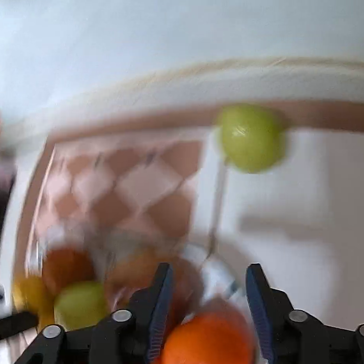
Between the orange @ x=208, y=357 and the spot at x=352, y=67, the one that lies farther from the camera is the spot at x=352, y=67.
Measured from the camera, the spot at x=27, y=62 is 216 mm away.
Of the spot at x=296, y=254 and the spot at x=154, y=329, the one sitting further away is the spot at x=296, y=254.
